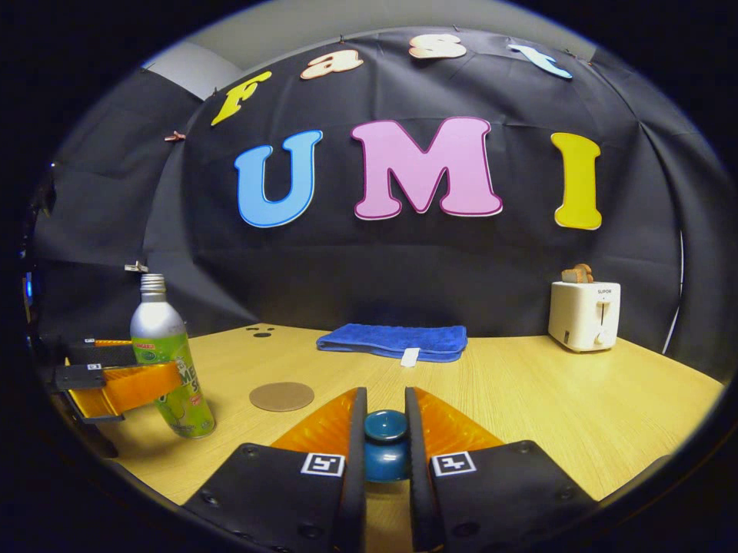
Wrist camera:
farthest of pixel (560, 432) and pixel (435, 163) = Pixel (435, 163)
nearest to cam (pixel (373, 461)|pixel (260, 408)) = Pixel (373, 461)
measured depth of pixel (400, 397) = 311 mm
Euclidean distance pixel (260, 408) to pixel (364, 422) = 246 mm
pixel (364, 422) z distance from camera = 100 mm
